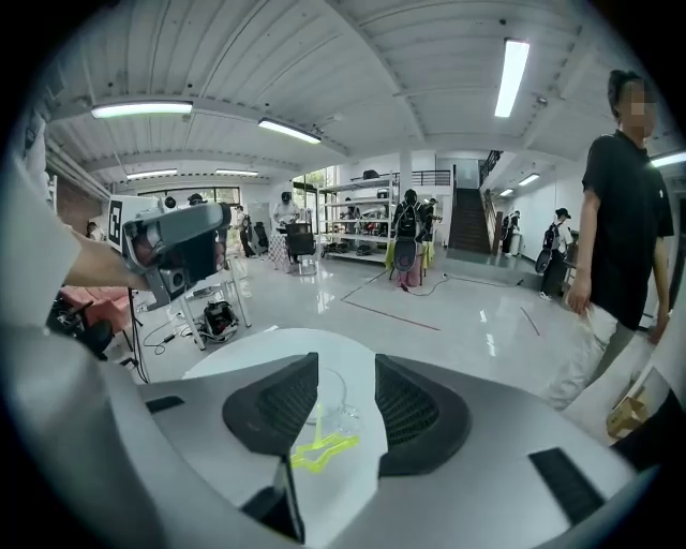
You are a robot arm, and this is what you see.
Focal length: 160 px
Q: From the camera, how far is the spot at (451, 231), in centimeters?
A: 530.1 cm
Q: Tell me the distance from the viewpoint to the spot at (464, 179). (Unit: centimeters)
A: 605.0 cm
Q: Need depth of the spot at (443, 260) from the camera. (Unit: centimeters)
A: 402.6 cm
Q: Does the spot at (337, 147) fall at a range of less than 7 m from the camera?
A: yes
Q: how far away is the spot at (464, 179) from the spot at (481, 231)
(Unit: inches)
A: 130.0 in
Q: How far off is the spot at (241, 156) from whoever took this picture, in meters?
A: 3.220 m
